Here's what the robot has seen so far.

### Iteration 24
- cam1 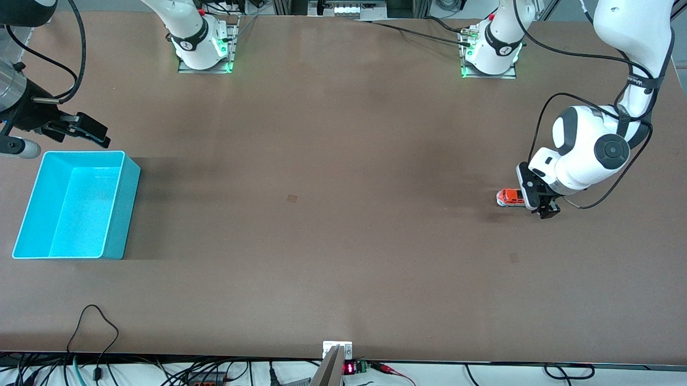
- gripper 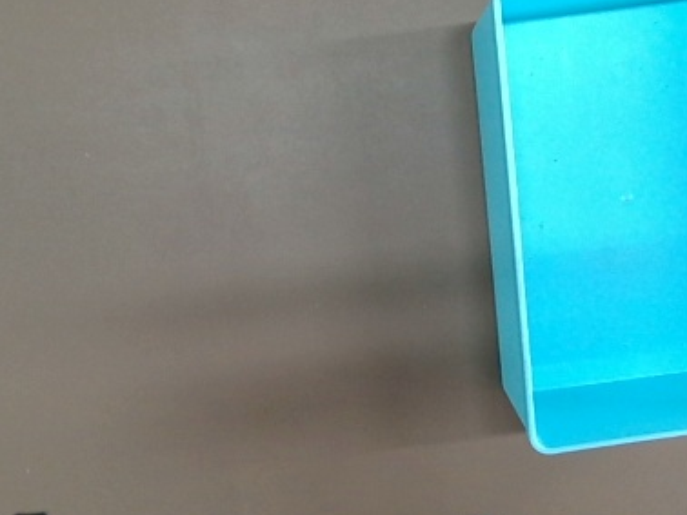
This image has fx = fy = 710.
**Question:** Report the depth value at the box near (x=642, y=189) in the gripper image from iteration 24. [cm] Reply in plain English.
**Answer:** Along the camera's viewing axis, the box near (x=642, y=189) in the gripper image from iteration 24 is 57.7 centimetres out.


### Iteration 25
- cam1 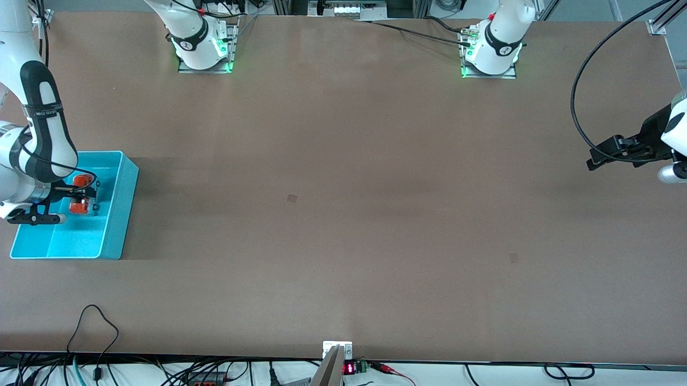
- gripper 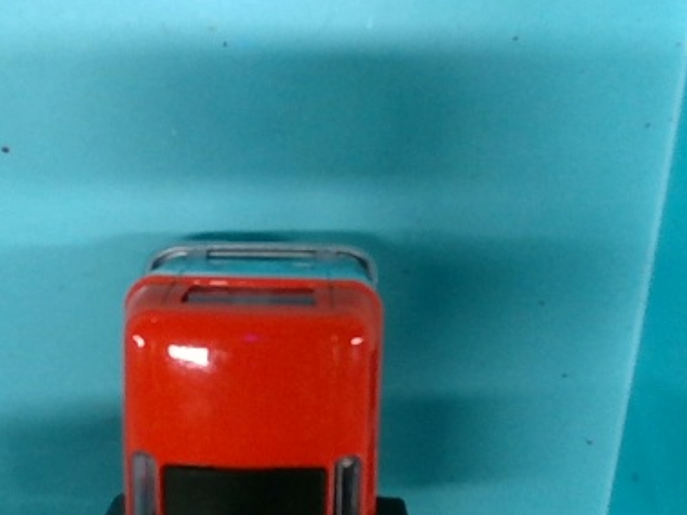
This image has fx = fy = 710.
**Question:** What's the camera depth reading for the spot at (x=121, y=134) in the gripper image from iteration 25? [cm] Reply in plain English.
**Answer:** The z-distance from the camera to the spot at (x=121, y=134) in the gripper image from iteration 25 is 16.4 centimetres.

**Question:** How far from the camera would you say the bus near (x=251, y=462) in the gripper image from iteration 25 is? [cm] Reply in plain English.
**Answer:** The bus near (x=251, y=462) in the gripper image from iteration 25 has a depth from the camera of 12.6 centimetres.

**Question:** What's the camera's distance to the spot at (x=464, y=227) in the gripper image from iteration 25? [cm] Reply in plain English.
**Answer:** Judging by eye, the spot at (x=464, y=227) in the gripper image from iteration 25 is 18.3 centimetres from the camera.

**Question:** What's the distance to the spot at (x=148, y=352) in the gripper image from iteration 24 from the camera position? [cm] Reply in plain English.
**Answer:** The spot at (x=148, y=352) in the gripper image from iteration 24 lies at roughly 56.1 centimetres from the camera.

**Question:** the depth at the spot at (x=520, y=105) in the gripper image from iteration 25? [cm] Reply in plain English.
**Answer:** The depth of the spot at (x=520, y=105) in the gripper image from iteration 25 is 17.5 centimetres.

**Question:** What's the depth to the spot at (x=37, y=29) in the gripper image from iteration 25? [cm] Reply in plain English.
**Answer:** The camera's distance to the spot at (x=37, y=29) in the gripper image from iteration 25 comes out to 15.5 centimetres.

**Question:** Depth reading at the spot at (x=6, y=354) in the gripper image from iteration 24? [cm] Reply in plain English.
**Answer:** The spot at (x=6, y=354) in the gripper image from iteration 24 sits 55.4 centimetres from the camera.

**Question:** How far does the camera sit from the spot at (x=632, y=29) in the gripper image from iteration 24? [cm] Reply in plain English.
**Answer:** The spot at (x=632, y=29) in the gripper image from iteration 24 sits 56.3 centimetres from the camera.

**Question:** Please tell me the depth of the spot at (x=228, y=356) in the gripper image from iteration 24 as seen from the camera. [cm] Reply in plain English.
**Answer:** The spot at (x=228, y=356) in the gripper image from iteration 24 has a depth from the camera of 56.6 centimetres.

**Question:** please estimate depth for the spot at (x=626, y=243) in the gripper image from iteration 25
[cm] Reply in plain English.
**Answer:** The distance between the lens and the spot at (x=626, y=243) in the gripper image from iteration 25 is 19.1 centimetres.

